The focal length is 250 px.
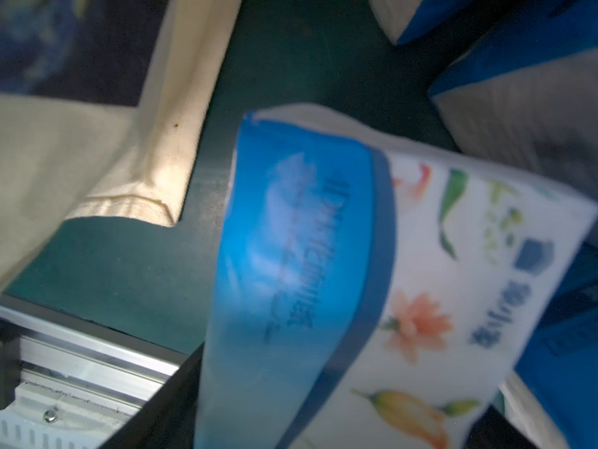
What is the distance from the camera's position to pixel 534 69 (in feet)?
0.193

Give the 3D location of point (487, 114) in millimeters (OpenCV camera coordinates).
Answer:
(65, -35, 83)

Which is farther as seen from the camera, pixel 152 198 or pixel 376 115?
pixel 152 198

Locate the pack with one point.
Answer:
[397, 292]

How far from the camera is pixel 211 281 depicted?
159mm

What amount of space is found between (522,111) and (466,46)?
0.200 ft

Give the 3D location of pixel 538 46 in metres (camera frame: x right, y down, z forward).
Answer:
(0.061, -0.043, 0.061)

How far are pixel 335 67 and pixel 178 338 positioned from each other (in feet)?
0.594

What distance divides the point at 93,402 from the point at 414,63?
29.2 cm

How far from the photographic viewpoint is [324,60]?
0.384 feet

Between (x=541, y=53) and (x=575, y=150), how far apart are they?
2.4 centimetres

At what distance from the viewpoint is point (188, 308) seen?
0.167 meters

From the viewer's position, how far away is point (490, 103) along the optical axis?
7.9cm

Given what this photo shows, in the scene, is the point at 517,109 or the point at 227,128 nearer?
the point at 517,109

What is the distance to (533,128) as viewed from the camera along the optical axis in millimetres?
69

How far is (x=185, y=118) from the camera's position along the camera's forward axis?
12.7 cm

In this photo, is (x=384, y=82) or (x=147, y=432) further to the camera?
(x=384, y=82)

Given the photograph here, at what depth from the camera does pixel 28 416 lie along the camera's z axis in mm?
204
